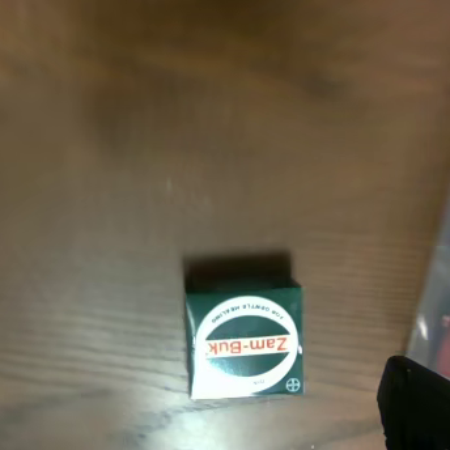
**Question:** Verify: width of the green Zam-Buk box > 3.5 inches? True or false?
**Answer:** false

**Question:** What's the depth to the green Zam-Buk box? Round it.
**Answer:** 9 inches

